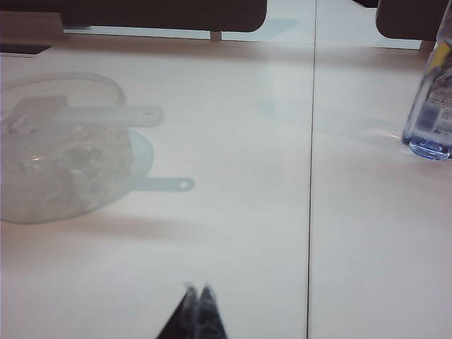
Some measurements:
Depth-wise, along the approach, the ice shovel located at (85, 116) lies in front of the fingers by 0.188 meters.
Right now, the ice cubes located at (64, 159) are 0.206 meters from the gripper tips.
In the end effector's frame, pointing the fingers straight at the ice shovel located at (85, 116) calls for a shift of 0.116 meters left and 0.023 meters down.
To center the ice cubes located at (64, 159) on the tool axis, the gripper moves 0.126 meters left and 0.046 meters down.
